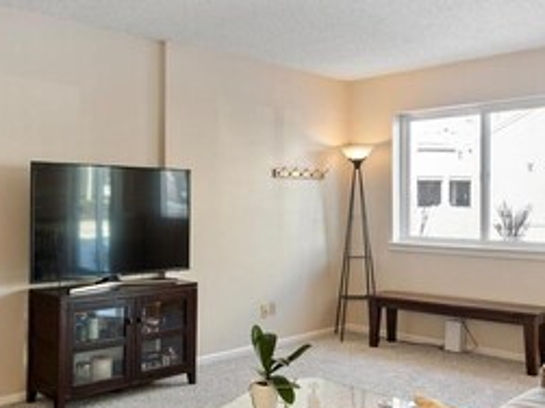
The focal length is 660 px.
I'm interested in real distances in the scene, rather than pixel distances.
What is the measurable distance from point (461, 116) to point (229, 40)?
2.17 metres

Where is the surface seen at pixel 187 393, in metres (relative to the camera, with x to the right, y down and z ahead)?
(-0.55, 1.21, 4.12)

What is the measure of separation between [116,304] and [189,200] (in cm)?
103

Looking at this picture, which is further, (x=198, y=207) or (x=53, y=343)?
(x=198, y=207)

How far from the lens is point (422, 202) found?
5974mm

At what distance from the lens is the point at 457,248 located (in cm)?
563

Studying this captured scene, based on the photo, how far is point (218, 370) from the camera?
4.72 m

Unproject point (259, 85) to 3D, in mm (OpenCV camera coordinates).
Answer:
(-133, -949, 5388)

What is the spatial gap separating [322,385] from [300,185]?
9.64ft

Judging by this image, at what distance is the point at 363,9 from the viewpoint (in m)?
4.08

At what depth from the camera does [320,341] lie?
573 cm

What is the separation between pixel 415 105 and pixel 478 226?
1144 millimetres

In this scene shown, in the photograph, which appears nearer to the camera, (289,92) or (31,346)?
(31,346)

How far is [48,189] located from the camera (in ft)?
12.2

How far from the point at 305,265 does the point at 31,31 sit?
3062mm

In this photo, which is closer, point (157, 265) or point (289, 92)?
point (157, 265)

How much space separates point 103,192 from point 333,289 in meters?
2.80

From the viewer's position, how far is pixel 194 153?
15.9ft

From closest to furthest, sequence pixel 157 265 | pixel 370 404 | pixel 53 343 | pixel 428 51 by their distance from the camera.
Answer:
pixel 370 404, pixel 53 343, pixel 157 265, pixel 428 51

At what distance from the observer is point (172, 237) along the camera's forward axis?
4.43m

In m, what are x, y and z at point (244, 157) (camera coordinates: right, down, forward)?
(-0.25, -0.37, 5.26)

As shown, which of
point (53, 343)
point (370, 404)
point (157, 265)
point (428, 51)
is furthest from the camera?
point (428, 51)

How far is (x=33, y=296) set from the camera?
12.3 ft
